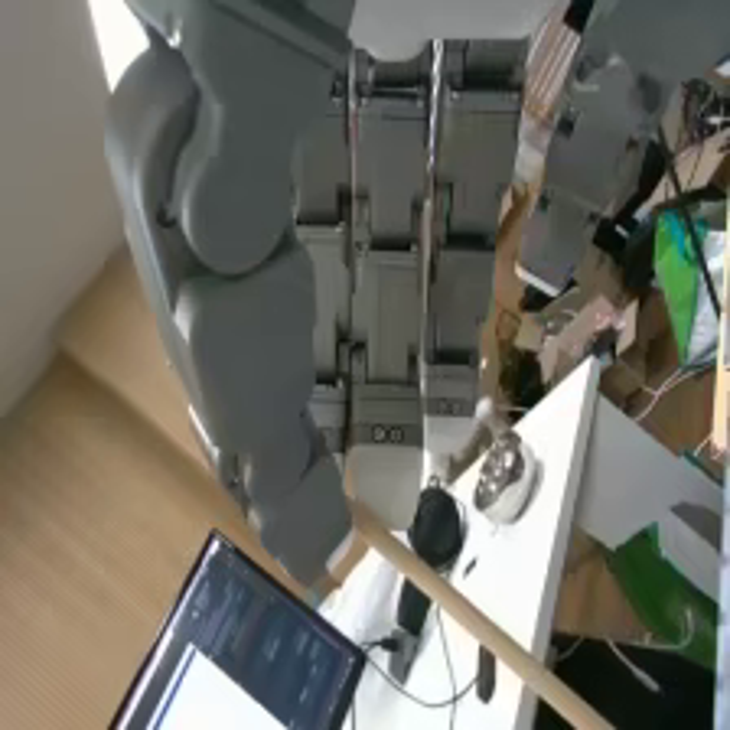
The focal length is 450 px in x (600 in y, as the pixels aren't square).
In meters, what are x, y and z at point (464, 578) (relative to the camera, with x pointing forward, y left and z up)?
(0.741, -0.157, -0.269)

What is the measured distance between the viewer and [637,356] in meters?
1.881

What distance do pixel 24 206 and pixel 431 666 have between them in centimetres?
228.9

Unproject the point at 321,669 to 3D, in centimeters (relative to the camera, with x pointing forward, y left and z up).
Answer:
(74.6, 8.2, -38.8)

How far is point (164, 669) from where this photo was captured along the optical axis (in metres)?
0.737

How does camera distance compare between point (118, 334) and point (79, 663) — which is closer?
point (79, 663)

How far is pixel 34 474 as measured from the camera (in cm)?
233.6

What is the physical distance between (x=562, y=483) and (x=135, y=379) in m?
2.407

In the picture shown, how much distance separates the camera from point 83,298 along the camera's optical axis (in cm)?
253.7

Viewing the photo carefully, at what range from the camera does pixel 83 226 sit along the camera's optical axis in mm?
2365

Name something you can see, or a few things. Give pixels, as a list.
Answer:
- wooden chopstick (474, 614)

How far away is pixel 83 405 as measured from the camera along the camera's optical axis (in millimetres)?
2486

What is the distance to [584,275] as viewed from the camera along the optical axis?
6.863ft

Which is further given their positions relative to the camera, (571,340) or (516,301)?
(516,301)

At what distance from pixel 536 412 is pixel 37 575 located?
8.267 feet

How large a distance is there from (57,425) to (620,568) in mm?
2694

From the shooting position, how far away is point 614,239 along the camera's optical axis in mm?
2135

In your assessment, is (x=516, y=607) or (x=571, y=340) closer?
(x=516, y=607)
